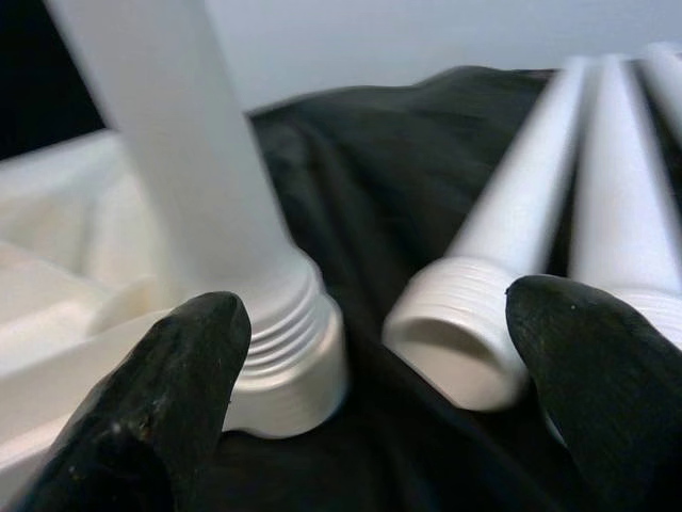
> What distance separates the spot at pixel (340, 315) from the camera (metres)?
0.171 m from the camera.
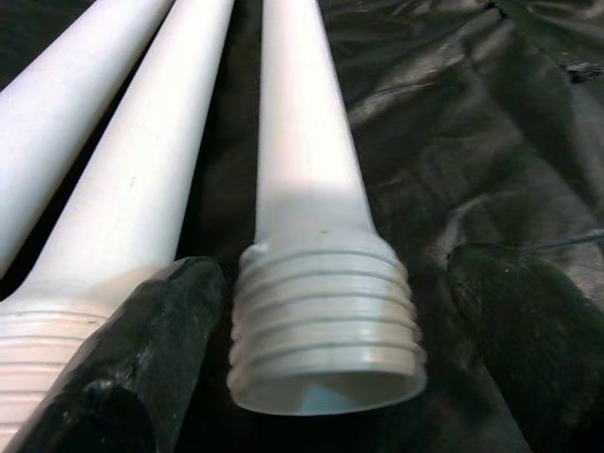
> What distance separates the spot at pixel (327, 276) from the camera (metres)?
0.083 m from the camera.
